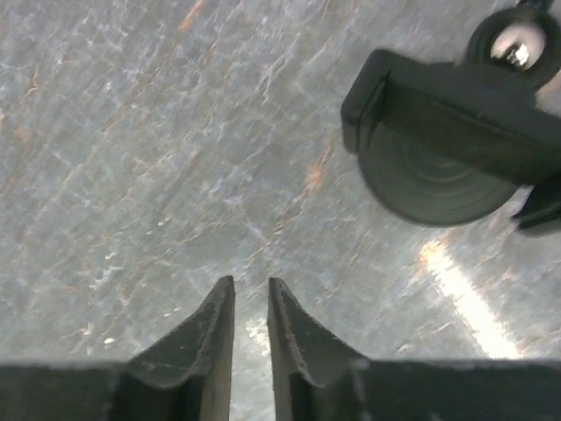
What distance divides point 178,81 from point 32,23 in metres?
0.167

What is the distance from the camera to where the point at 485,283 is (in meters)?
0.291

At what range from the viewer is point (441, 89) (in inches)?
4.64

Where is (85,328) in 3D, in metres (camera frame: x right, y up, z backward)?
(-0.177, -0.107, -0.361)

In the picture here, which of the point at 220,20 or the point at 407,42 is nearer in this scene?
the point at 407,42

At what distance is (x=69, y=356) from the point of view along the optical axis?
1.196 ft

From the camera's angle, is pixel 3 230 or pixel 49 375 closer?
pixel 49 375

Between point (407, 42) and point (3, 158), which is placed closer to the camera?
point (407, 42)

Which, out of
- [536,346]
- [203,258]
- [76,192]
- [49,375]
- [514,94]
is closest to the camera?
[49,375]

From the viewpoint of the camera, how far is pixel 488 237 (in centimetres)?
29.1

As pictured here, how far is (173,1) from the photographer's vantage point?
1.145ft

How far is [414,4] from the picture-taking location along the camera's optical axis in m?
0.306

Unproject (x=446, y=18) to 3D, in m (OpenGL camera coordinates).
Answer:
(0.116, 0.134, -0.301)

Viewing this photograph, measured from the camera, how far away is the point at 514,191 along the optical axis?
0.280 m

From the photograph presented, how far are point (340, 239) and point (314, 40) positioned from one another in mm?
152

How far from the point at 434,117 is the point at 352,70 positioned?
20.4 cm

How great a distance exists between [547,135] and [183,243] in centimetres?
27.9

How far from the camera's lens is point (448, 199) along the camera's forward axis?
0.931 ft

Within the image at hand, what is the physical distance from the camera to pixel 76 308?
1.193ft

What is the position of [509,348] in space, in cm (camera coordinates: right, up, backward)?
(15.6, -9.4, -28.6)

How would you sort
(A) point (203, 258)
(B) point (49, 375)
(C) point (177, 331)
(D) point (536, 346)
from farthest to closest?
(A) point (203, 258)
(D) point (536, 346)
(C) point (177, 331)
(B) point (49, 375)

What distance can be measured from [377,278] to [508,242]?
0.091 metres

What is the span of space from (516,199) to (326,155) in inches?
5.25
